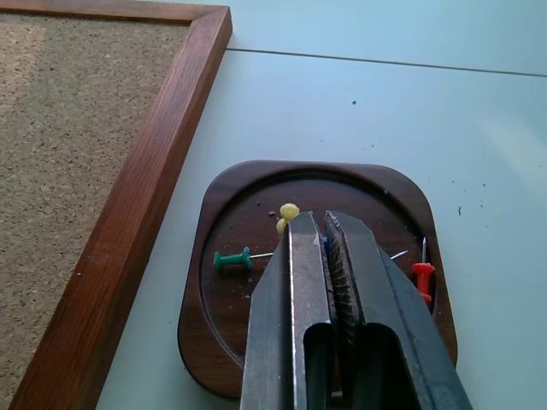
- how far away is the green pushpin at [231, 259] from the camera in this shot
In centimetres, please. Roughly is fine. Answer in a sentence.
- The depth is 15 cm.
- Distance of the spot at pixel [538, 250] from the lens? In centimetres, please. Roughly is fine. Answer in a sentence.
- That's 16 cm.
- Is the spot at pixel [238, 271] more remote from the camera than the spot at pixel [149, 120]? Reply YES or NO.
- NO
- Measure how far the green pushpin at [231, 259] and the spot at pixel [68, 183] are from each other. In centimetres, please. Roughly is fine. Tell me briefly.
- About 10 cm, straight-line.
